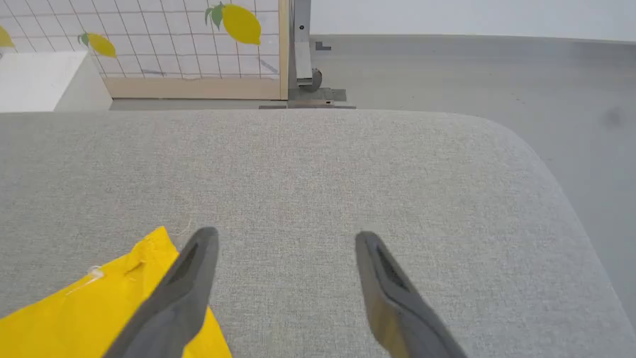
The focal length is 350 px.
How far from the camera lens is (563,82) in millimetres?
1079

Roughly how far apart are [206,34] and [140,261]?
669 millimetres

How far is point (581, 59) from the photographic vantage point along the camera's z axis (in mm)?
1154

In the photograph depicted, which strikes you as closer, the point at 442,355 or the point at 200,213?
the point at 442,355

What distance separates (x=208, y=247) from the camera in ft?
0.307

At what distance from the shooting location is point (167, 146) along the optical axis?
33.5 cm

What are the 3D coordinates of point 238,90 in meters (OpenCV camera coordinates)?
(-0.204, -0.227, 0.902)

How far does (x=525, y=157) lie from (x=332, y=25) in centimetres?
72.2

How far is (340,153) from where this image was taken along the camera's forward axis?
0.349m

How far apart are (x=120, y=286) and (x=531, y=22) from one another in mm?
1155

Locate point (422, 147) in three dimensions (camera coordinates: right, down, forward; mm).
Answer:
(103, -31, 367)

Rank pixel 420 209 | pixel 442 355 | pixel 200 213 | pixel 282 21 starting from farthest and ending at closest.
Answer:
pixel 282 21 → pixel 420 209 → pixel 200 213 → pixel 442 355

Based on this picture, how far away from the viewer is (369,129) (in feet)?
1.254

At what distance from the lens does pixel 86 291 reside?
22.7 centimetres

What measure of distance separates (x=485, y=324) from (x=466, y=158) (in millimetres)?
166

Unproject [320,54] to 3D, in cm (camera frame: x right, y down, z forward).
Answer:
(0.5, -37.3, 109.3)

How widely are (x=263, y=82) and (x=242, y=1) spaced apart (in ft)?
0.658

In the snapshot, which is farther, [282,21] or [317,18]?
[317,18]

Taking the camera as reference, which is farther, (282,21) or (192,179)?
(282,21)

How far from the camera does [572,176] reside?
2.855ft

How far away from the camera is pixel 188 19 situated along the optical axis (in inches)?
29.55

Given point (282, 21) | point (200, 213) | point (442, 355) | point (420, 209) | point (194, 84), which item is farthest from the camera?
point (194, 84)

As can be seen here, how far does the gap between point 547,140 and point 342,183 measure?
0.820 meters
